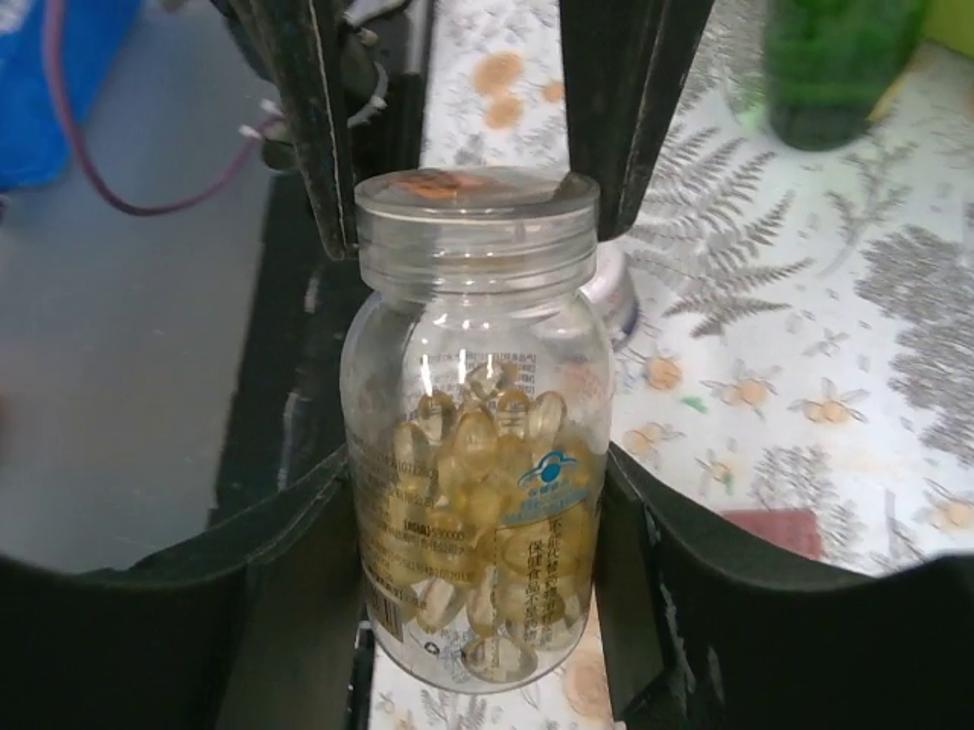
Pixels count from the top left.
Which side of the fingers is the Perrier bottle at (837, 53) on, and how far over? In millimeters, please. 158 mm to the right.
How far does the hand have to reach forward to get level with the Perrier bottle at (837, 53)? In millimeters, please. 200 mm.
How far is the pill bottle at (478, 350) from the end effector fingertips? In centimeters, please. 6.3 cm.
